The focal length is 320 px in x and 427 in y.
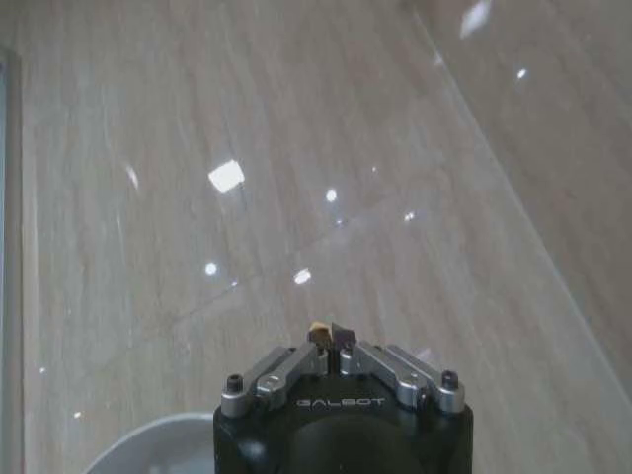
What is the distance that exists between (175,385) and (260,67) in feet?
1.94

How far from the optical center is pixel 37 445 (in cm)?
68.0

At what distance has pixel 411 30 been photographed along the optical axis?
73.7cm

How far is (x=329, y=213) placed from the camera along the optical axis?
26.34 inches

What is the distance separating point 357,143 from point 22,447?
875mm

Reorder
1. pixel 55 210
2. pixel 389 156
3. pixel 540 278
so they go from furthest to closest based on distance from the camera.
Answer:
pixel 55 210 → pixel 389 156 → pixel 540 278

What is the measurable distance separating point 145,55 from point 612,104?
1034 mm

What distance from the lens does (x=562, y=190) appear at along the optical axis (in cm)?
47.0

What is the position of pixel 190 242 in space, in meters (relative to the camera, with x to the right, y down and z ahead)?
(-0.291, 0.003, 0.724)

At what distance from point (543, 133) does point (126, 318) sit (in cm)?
84.7

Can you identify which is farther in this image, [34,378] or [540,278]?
[34,378]

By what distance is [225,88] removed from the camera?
0.81m

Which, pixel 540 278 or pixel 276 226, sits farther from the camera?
pixel 276 226

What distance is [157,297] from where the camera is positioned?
0.71 m

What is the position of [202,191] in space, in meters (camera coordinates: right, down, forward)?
(-0.270, -0.087, 0.748)

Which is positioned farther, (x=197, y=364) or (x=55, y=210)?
(x=55, y=210)

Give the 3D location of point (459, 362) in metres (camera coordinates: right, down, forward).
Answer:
(0.244, 0.158, 0.545)

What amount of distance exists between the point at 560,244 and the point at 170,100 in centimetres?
90.0

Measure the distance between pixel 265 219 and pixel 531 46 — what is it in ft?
1.70

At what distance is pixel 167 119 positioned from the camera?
829 mm

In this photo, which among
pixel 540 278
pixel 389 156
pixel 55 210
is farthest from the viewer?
pixel 55 210

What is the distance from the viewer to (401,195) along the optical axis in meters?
0.64

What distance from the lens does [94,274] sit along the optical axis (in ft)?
2.49
